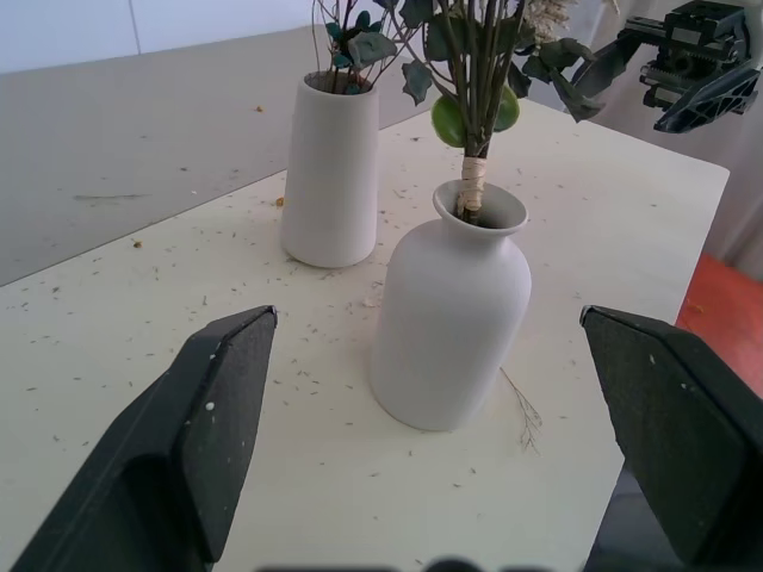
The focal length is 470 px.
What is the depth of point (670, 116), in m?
0.268
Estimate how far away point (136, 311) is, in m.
0.319
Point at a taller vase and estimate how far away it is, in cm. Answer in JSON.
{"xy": [329, 199], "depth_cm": 33.9}
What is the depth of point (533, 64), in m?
0.221
